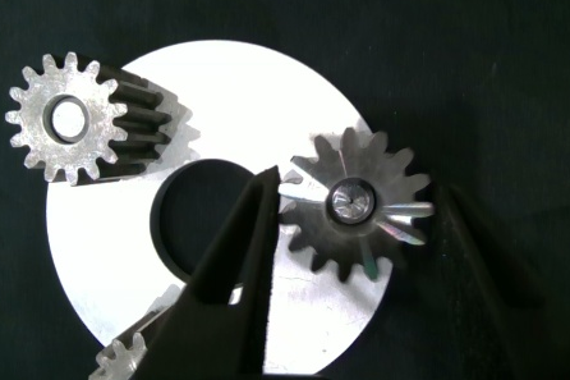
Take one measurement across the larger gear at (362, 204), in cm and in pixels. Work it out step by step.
Actual span ≈ 4.0 cm
Edges: (294, 204), (431, 204)
Span in the image = 431 − 294 = 137 px
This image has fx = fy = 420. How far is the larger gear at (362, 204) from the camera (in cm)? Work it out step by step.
Distance = focal length × actual span / span in the image = 420 × 4.0 / 137 = 12.3 cm
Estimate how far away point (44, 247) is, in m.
0.17
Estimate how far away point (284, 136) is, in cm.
15.5
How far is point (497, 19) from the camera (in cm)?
14.9
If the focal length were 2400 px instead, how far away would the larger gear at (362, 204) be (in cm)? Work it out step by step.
Distance = focal length × actual span / span in the image = 2400 × 4.0 / 137 = 70.1 cm
